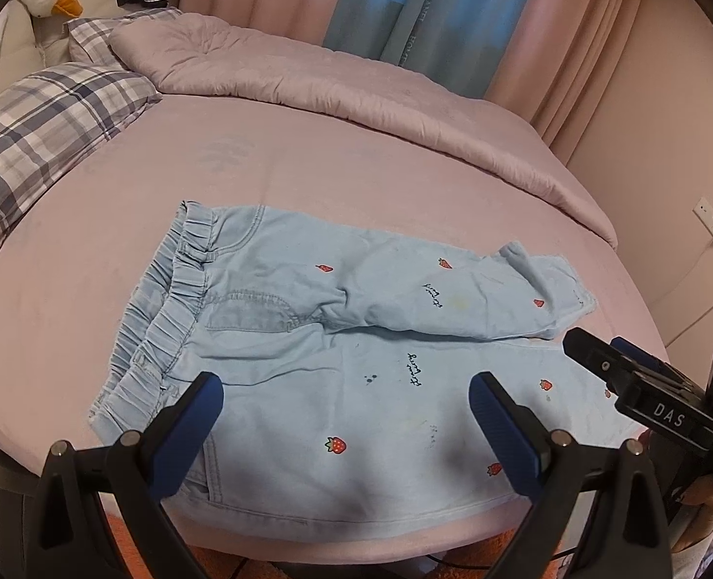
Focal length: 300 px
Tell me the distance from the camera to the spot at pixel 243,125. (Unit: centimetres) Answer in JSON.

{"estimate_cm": 50.4}

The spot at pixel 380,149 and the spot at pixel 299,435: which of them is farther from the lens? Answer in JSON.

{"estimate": "spot at pixel 380,149"}

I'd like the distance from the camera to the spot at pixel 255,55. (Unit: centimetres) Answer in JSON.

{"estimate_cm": 71.6}

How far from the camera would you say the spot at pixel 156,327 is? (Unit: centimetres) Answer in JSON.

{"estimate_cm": 19.2}

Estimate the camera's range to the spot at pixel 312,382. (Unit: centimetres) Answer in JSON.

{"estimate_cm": 22.9}

